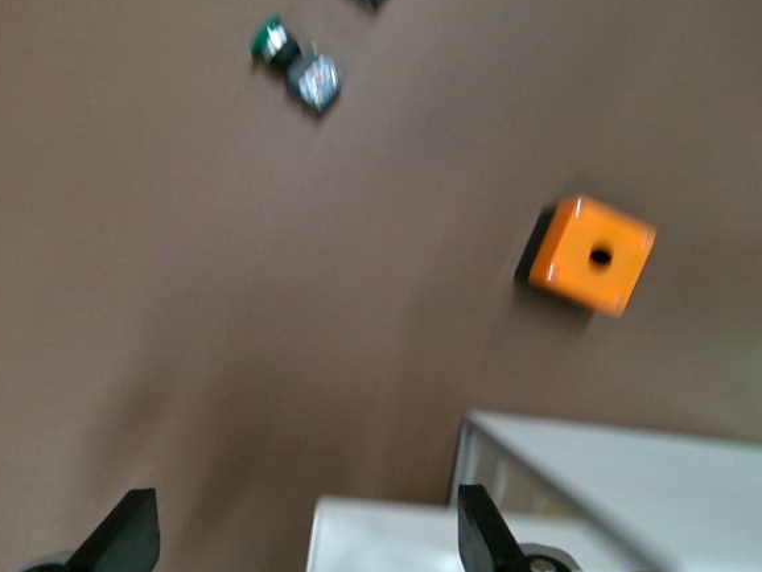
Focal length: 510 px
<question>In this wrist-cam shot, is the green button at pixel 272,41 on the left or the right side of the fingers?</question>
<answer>Left, no doubt.</answer>
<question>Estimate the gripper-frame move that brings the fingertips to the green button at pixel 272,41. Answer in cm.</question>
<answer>Move 4.4 cm left, 24.9 cm up and 28.3 cm forward.</answer>
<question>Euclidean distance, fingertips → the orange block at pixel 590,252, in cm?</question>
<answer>It's 36.6 cm.</answer>
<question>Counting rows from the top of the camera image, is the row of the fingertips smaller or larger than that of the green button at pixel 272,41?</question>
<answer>The row number is larger for the fingertips.</answer>
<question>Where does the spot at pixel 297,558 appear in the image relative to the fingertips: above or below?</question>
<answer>In the image, the spot at pixel 297,558 is below the fingertips.</answer>
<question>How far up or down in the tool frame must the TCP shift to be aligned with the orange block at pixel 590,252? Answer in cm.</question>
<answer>In the tool frame, the vertical correction needed to align with the orange block at pixel 590,252 is 7.6 cm up.</answer>
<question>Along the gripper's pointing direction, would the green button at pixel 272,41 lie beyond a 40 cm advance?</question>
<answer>No</answer>
